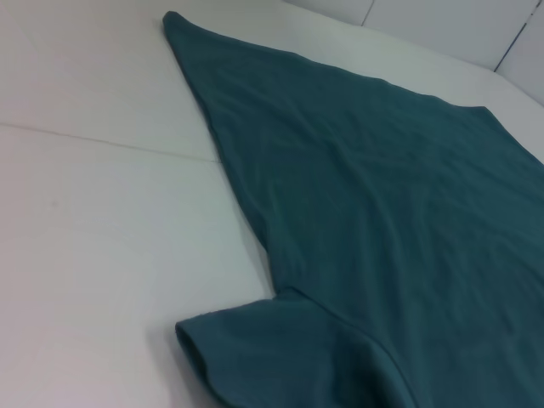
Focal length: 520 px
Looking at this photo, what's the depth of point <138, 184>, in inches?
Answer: 13.0 in
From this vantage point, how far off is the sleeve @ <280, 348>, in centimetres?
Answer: 26.7 cm
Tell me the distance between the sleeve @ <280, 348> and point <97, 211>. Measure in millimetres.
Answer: 129 mm
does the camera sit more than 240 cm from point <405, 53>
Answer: No
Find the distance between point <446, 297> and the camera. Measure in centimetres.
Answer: 35.9 cm
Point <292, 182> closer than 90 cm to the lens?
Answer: Yes
